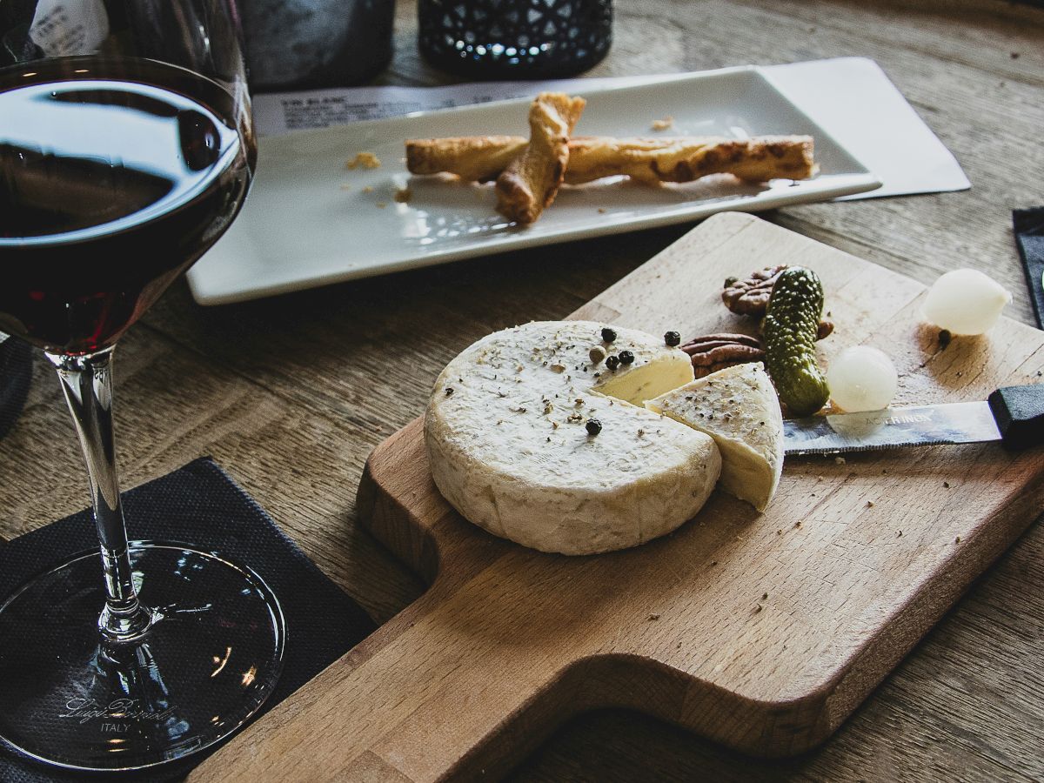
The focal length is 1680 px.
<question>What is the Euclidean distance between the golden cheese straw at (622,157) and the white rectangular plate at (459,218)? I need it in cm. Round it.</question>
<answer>8</answer>
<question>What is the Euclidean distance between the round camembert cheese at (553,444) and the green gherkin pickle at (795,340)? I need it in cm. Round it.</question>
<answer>11</answer>
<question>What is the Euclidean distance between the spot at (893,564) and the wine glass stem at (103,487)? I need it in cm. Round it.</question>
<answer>25</answer>
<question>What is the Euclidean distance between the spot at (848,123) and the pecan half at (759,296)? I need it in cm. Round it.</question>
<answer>21</answer>
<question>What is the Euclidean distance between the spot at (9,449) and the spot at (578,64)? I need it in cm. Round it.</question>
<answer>39</answer>
